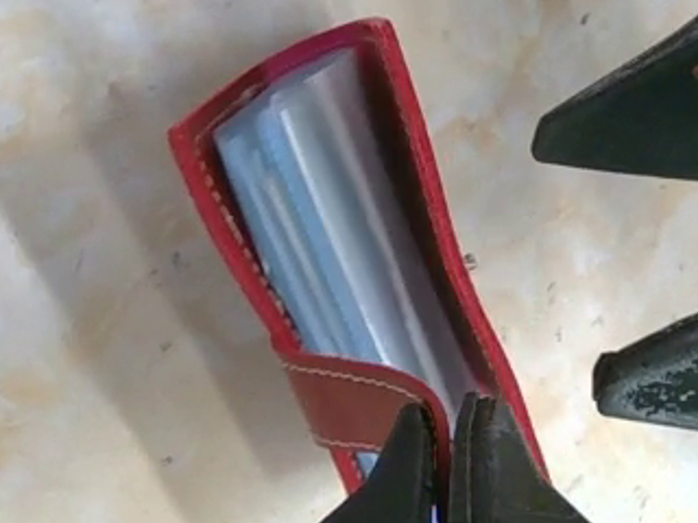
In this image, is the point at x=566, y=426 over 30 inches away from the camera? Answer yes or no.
No
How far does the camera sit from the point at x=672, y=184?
From the lens, the point at x=672, y=184 is about 0.307 meters away.
